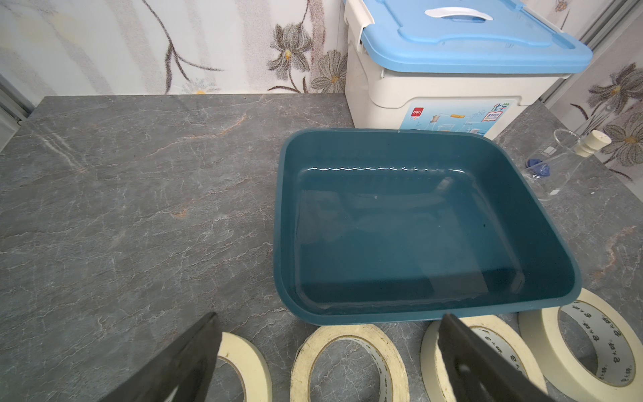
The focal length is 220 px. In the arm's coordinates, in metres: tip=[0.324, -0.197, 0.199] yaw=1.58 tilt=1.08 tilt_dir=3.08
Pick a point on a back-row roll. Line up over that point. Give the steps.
Back-row roll: pixel (306, 355)
Spot straight below the gripper: (307, 348)
Offset right in the picture ≈ -0.001 m
Offset up in the picture ≈ -0.006 m
Picture right, in the arm's axes = (cos(yaw), sin(yaw)) = (cos(1.58), sin(1.58)) = (-0.009, 1.000)
Picture up, in the arm's axes = (-sin(yaw), cos(yaw)) = (-1.000, -0.009)
Move = offset right · picture right + offset up · picture up = -0.001 · (-0.009, 1.000) + (-0.006) · (-1.000, -0.009) = (0.006, -0.001) m
Goal = tip + move = (0.324, -0.197) + (0.006, -0.001) = (0.330, -0.198) m
Distance to move = √(0.006² + (-0.001)²) = 0.006 m
Lined up to begin with (within 0.02 m)? 0.006 < 0.02, so yes
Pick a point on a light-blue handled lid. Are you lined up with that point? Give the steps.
Light-blue handled lid: pixel (452, 45)
Spot straight below the gripper: (307, 348)
Offset right in the picture ≈ 0.161 m
Offset up in the picture ≈ 0.298 m
Picture right, in the arm's axes = (cos(yaw), sin(yaw)) = (cos(1.58), sin(1.58)) = (-0.009, 1.000)
Picture up, in the arm's axes = (-sin(yaw), cos(yaw)) = (-1.000, -0.009)
Move = offset right · picture right + offset up · picture up = 0.161 · (-0.009, 1.000) + 0.298 · (-1.000, -0.009) = (-0.299, 0.158) m
Goal = tip + move = (0.324, -0.197) + (-0.299, 0.158) = (0.025, -0.039) m
Distance to move = √((-0.299)² + 0.158²) = 0.338 m
Lined up (within 0.02 m)? 0.338 ≥ 0.02, so no
